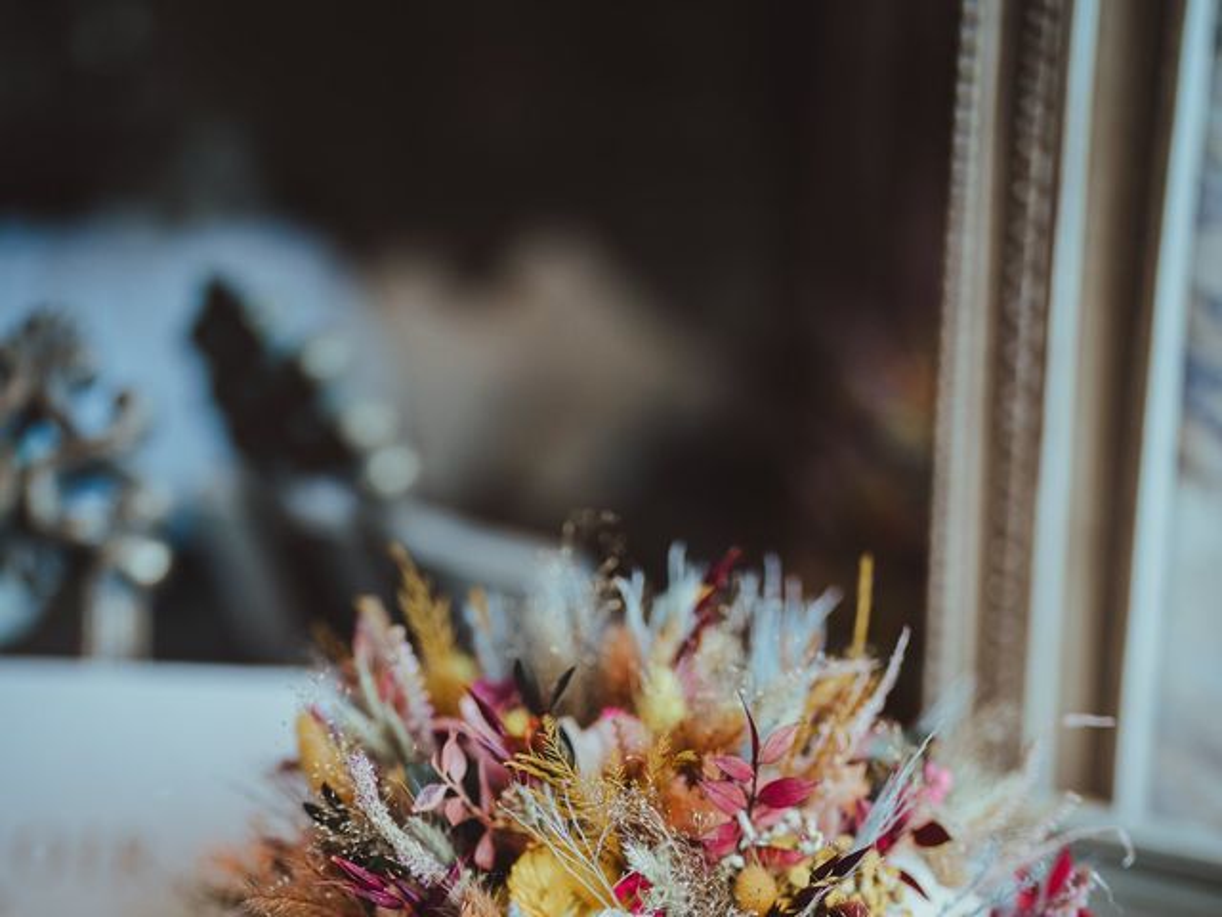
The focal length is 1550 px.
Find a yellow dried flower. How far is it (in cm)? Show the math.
Pixel: (434, 637)
Edges: (396, 545), (457, 711)
Apparent span = sqrt((457 - 396)^2 + (711 - 545)^2) = 177 px
True span: about 6.0 cm
Depth = focal length * true span / apparent span = 1550 * 6.0 / 177 = 52.5 cm
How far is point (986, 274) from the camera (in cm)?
66.3
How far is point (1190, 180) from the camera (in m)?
0.624
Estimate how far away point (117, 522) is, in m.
0.755
